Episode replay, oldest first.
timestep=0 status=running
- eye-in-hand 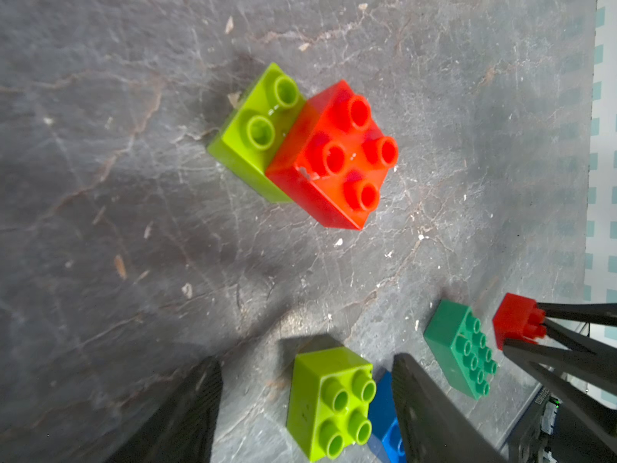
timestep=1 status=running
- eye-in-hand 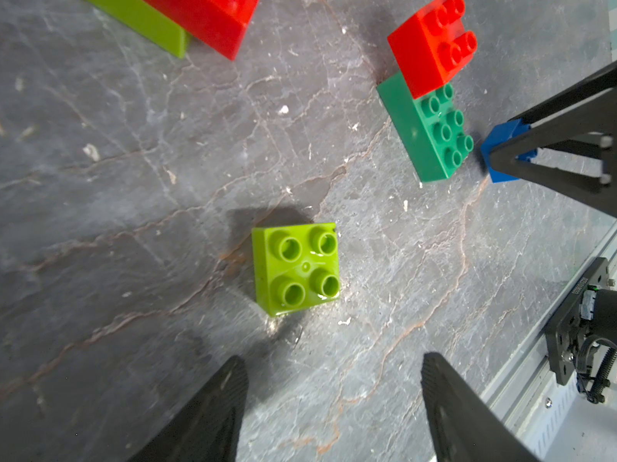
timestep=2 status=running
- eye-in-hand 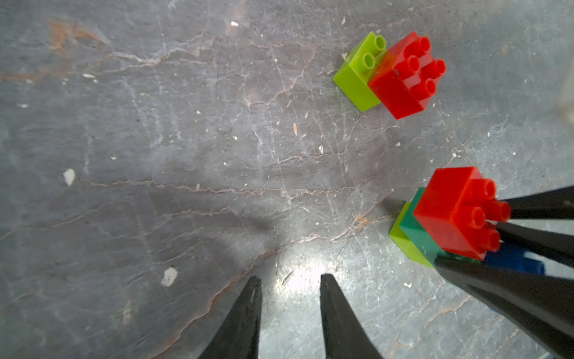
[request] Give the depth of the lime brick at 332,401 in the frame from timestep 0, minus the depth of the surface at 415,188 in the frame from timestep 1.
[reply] -58 mm
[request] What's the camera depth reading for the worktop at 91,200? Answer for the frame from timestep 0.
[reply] around 74 mm
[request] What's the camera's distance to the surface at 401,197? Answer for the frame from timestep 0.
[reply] around 158 mm
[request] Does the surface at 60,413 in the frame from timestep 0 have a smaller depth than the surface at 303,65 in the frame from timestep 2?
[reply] yep
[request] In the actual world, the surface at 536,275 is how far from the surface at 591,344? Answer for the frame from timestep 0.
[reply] around 141 mm
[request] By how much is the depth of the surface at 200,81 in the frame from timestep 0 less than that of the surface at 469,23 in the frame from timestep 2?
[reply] 118 mm
